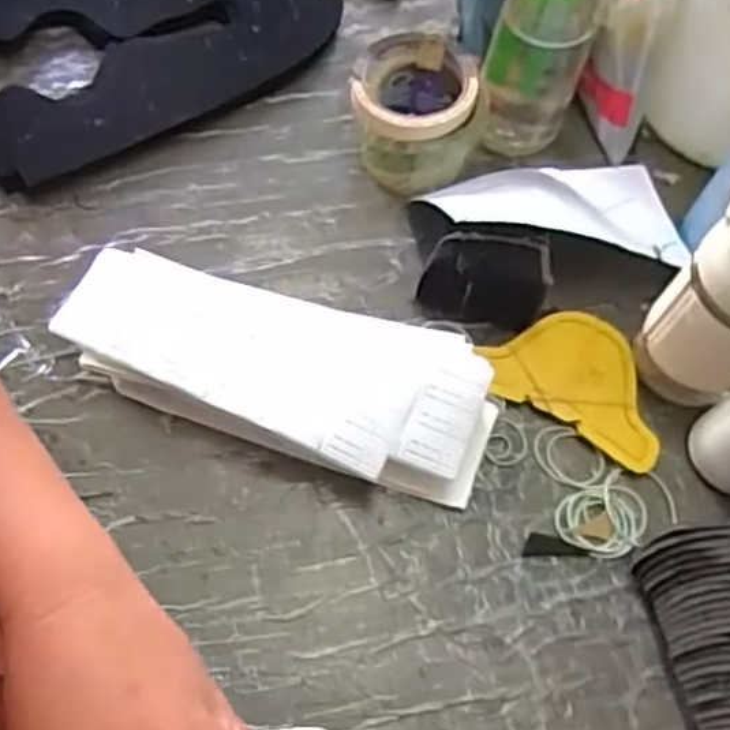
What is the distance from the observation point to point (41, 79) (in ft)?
2.355

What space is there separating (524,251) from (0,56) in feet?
1.583

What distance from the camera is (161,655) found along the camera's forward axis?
31.6cm

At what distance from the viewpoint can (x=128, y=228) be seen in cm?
66.4

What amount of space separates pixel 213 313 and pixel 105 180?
17.5 cm

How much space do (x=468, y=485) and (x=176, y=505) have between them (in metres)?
0.199

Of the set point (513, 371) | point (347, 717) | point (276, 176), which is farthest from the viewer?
point (276, 176)

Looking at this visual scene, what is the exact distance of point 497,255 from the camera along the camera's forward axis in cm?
62.8

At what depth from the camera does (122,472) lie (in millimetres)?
572

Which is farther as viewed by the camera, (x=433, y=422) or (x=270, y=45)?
(x=270, y=45)

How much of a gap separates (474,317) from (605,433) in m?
0.123

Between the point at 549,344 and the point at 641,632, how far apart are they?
204 millimetres

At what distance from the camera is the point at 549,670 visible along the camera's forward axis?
0.554 meters

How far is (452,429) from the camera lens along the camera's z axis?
576 millimetres

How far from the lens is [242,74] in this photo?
723 millimetres

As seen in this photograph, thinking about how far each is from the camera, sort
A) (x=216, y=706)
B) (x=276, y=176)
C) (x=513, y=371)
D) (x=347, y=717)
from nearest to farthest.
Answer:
(x=216, y=706) → (x=347, y=717) → (x=513, y=371) → (x=276, y=176)

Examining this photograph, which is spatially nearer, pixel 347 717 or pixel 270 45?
pixel 347 717

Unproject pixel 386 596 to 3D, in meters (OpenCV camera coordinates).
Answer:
(0.012, 0.153, 0.562)

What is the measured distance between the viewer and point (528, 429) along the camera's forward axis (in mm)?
624

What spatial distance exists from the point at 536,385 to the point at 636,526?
0.115 metres

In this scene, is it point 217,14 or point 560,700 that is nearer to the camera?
point 560,700

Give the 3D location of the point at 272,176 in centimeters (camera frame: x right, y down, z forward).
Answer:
(-7.9, -15.5, 69.9)

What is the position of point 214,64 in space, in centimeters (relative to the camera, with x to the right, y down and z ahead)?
(-13.0, -25.5, 71.8)
